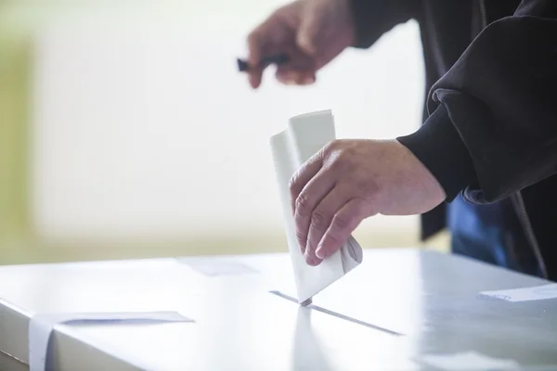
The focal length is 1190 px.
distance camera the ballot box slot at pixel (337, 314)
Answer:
Approx. 118.3 centimeters
